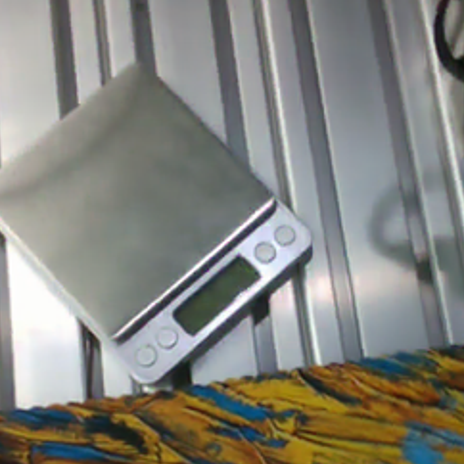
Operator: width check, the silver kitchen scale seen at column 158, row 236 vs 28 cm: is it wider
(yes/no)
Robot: No.
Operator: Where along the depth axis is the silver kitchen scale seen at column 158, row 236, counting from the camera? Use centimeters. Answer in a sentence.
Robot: Relative to the camera, the silver kitchen scale seen at column 158, row 236 sits at a depth of 39.1 cm.
